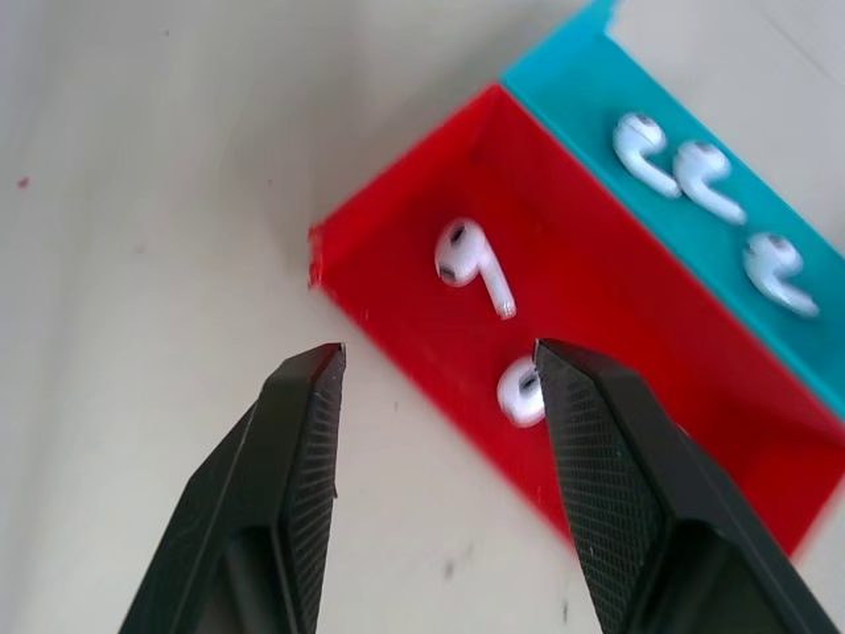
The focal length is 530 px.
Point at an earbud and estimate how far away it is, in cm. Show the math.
Pixel: (465, 254)
Endpoints: (451, 284), (497, 261)
Apparent size = √((497 − 451)² + (284 − 261)²) = 51 px
Actual size ≈ 1.8 cm
Distance = focal length × actual size / apparent size = 530 × 1.8 / 51 = 18.7 cm
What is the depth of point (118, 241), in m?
0.172
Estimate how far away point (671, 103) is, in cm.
21.6
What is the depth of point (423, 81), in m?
0.202
